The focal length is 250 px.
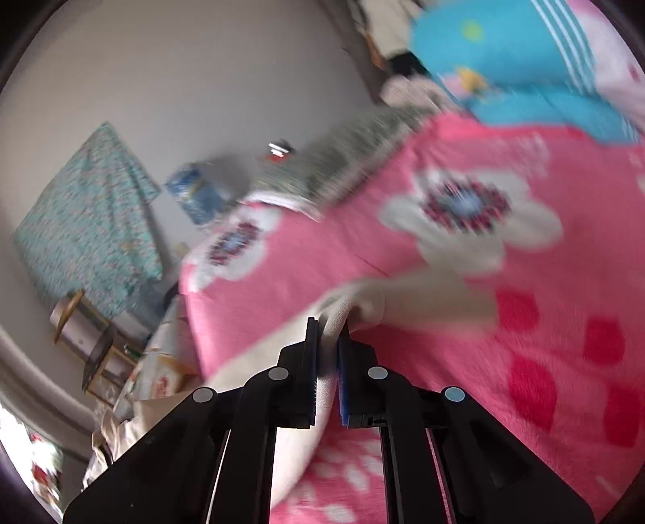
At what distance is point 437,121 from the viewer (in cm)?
43.1

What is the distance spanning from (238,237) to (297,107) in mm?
1559

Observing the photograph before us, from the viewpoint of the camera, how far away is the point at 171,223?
1.392m

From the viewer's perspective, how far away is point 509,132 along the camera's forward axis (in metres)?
0.313

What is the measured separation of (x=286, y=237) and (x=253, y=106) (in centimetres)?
153.7

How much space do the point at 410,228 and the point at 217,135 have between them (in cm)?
158.0

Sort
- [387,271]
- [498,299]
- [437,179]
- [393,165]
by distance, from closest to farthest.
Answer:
[498,299], [387,271], [437,179], [393,165]

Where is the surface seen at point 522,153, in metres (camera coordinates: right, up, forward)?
(0.295, 0.167, 0.262)

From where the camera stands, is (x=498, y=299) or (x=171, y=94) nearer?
(x=498, y=299)

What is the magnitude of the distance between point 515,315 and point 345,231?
0.210 meters

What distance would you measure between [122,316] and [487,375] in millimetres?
1964

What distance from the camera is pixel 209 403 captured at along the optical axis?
0.200 ft

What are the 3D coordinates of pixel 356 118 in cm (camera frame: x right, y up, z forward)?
(6.3, 32.6, 48.8)

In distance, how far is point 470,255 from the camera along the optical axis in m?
0.199

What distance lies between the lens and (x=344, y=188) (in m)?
0.336

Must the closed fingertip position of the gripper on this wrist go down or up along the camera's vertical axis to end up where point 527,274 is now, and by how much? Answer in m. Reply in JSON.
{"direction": "up", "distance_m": 0.027}

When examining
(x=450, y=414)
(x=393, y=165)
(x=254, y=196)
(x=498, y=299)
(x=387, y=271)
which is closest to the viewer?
(x=450, y=414)

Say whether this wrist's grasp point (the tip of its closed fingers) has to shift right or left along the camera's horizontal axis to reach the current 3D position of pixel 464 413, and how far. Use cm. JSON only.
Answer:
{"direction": "right", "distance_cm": 4.0}

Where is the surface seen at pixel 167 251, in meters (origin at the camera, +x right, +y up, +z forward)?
(-1.100, 0.078, 1.426)

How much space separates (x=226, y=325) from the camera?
0.856 ft

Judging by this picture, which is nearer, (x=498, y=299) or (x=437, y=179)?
(x=498, y=299)

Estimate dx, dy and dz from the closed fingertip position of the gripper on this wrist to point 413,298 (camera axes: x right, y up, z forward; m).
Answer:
(0.058, 0.012, 0.036)

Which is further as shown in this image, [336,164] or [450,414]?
[336,164]

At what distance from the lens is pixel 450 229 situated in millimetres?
233

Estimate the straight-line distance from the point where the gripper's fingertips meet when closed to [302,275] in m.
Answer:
0.145

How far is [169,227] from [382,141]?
1.526 meters

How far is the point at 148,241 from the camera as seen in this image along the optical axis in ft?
4.275
